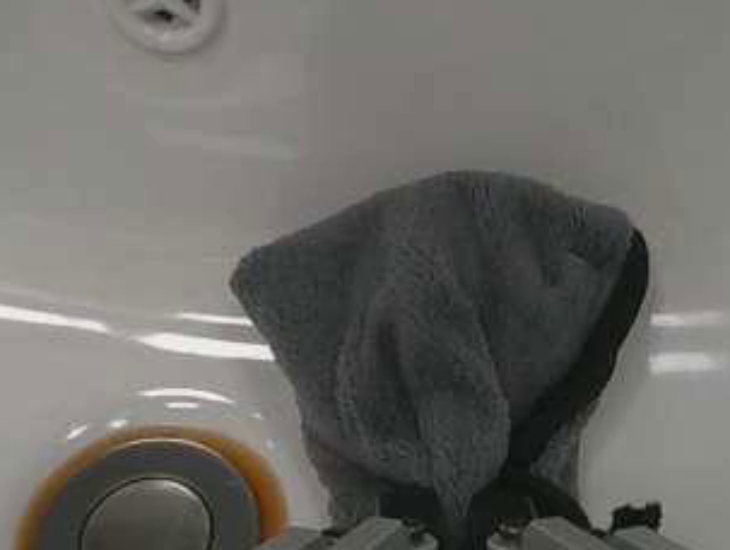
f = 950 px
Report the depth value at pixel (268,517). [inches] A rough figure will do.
10
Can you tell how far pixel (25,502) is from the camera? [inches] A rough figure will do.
10
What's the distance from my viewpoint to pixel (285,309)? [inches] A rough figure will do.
8
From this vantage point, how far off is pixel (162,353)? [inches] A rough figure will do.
10
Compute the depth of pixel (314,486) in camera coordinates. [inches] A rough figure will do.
10
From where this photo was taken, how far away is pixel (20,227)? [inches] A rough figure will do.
10
